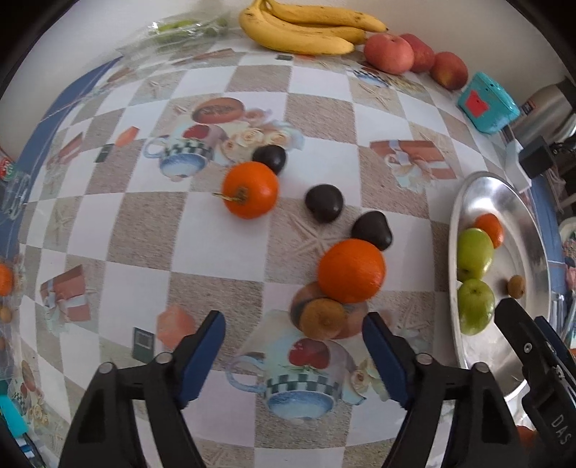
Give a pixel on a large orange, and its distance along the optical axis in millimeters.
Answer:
(351, 270), 113 millimeters

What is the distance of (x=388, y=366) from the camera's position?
3.02 inches

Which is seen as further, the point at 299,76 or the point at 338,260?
the point at 299,76

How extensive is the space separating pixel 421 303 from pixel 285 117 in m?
0.196

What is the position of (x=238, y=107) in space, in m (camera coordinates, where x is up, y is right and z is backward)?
(0.140, -0.051, -0.175)

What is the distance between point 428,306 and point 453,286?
36mm

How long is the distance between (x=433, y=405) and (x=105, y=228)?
0.235 m

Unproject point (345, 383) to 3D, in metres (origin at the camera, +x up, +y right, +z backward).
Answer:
(-0.088, 0.036, -0.129)

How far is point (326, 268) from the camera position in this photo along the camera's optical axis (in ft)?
0.393

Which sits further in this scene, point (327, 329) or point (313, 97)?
point (313, 97)

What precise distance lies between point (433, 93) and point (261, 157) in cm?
31.0

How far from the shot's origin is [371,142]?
0.175m

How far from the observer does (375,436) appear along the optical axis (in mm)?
119

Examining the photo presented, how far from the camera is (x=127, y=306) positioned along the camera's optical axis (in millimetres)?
128

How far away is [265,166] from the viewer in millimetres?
130

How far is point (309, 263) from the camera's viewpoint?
0.147 metres

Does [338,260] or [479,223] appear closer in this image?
[338,260]

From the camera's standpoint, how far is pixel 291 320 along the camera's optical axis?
0.451 feet

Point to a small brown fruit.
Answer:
(322, 317)
